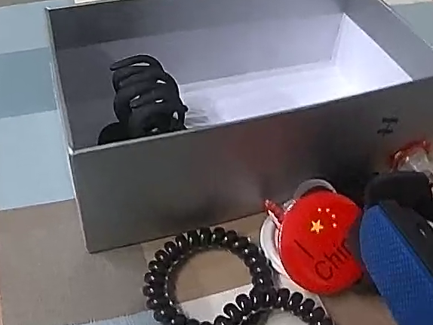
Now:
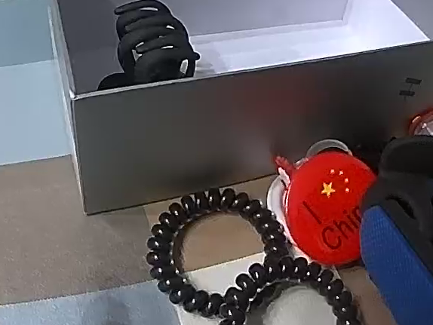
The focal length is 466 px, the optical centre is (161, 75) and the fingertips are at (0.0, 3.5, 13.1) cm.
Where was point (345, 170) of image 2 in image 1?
[331, 207]
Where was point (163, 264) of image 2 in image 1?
[158, 296]
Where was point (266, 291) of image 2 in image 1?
[251, 319]
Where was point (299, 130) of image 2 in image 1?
[286, 170]
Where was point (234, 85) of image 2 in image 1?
[221, 135]
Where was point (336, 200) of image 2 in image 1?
[325, 236]
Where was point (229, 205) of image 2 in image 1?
[219, 242]
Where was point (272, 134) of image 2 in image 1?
[261, 176]
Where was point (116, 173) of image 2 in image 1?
[115, 216]
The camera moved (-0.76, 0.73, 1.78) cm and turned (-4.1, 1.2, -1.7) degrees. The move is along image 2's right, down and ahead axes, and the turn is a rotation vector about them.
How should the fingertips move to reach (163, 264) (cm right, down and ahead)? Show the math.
Same point in image 1: (158, 296)
Lens distortion: significant, but it mostly cancels in the depth
With the camera's turn undone = (158, 296) rotated by (4.1, -1.2, 1.7) degrees = (143, 256)
Shift in x = 143 - 163 = -20 px
Pixels from centre = 143 - 161 = -18 px
Depth = (focal length × move right - pixels from centre × move ahead) / shift = (466 × (-0.76) - (-18) × 1.78) / (-20) = (-354.16 - (-32.04)) / (-20) = -322.12 / (-20) = 16.1 cm
Right of the camera ≈ 0.1 cm
Down from the camera ≈ 6.9 cm
Offset = (right, down, depth) - fingertips = (0.1, 6.9, 16.1) - (0.0, 3.5, 13.1) = (0.1, 3.4, 3.0) cm
Would closing now pinch that exact spot? no
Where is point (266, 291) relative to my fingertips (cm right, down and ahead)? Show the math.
Same point in image 1: (251, 319)
Lens distortion: significant, but it mostly cancels in the depth
With the camera's turn undone = (251, 319) rotated by (4.1, -1.2, 1.7) degrees = (232, 279)
Shift in x = 232 - 266 = -34 px
Pixels from centre = 232 - 161 = 71 px
Depth = (focal length × move right - pixels from centre × move ahead) / shift = (466 × (-0.76) - 71 × 1.78) / (-34) = (-354.16 - 126.38) / (-34) = -480.54 / (-34) = 14.1 cm
Right of the camera ≈ 3.5 cm
Down from the camera ≈ 7.2 cm
Offset = (right, down, depth) - fingertips = (3.5, 7.2, 14.1) - (0.0, 3.5, 13.1) = (3.5, 3.7, 1.0) cm
Would closing now pinch that exact spot? no
